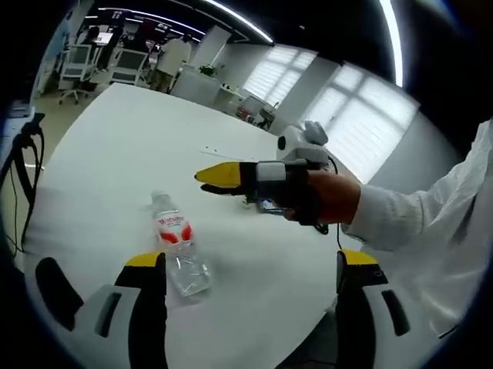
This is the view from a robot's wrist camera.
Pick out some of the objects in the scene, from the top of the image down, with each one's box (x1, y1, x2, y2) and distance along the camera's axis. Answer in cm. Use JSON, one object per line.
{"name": "white window blind", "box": [243, 46, 316, 105], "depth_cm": 344.5}
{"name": "white window blind", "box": [304, 65, 418, 183], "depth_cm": 202.2}
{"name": "green potted plant", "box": [199, 65, 217, 78], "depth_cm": 286.8}
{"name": "clear plastic water bottle", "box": [152, 191, 210, 297], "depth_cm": 18.3}

